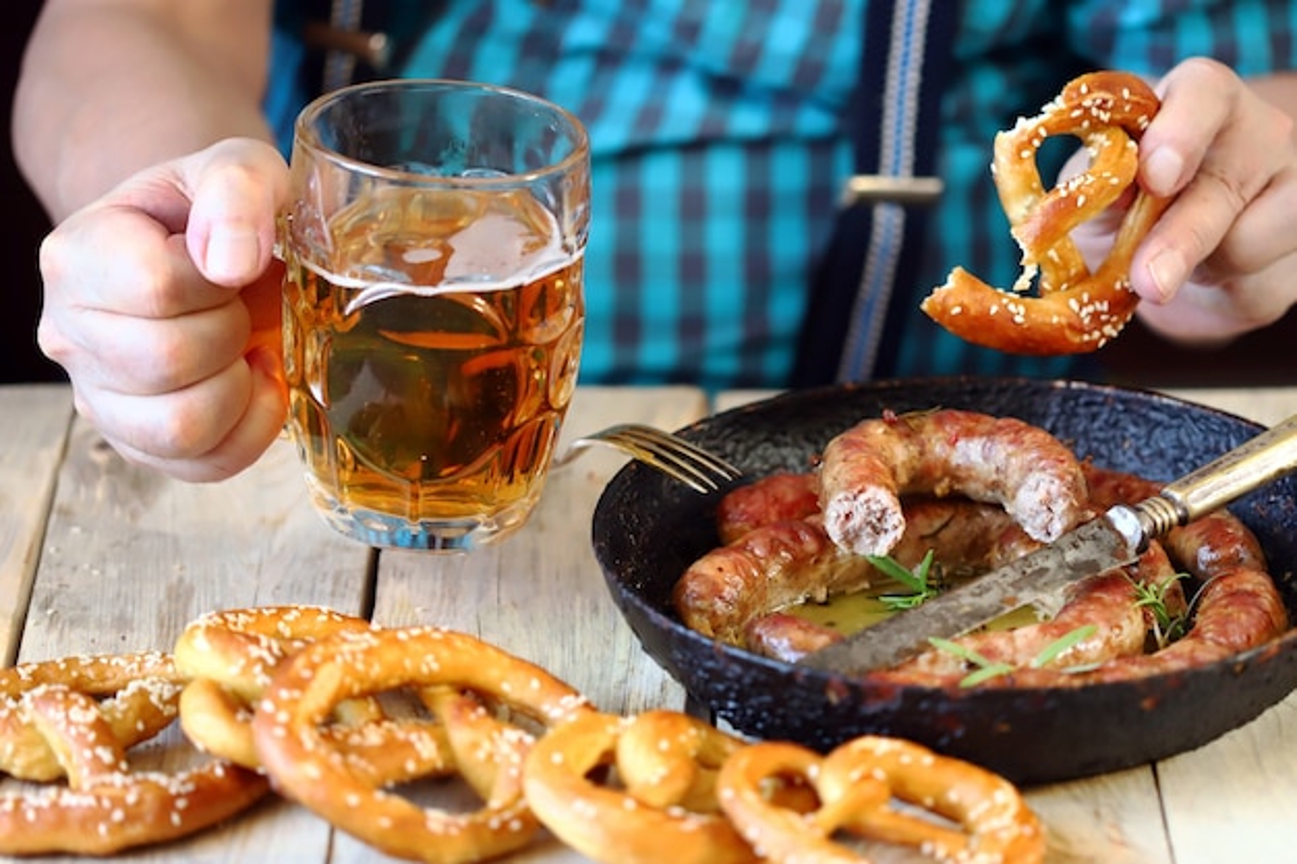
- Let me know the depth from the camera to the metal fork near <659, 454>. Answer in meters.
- 0.850 m
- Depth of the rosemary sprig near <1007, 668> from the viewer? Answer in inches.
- 29.2 in
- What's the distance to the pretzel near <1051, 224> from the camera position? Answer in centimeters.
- 82.4 cm
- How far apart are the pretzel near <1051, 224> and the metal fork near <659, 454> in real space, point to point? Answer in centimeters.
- 13.8 cm
